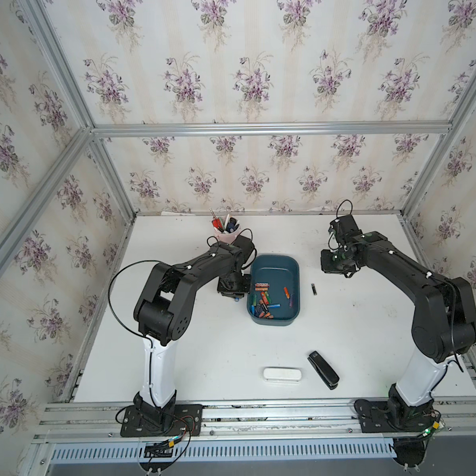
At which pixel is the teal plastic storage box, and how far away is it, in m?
(284, 289), 0.987 m
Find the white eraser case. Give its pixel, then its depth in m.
(284, 374), 0.790 m
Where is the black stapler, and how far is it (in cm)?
(323, 370), 79.3 cm
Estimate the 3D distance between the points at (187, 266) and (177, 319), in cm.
10.7
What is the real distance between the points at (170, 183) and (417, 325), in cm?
97.7
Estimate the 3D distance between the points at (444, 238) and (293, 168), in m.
0.611
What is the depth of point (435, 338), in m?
0.484
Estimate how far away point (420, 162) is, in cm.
109.2
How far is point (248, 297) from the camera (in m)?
0.907
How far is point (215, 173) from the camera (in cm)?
112.9
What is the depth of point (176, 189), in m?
1.179
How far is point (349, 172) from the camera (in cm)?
113.3
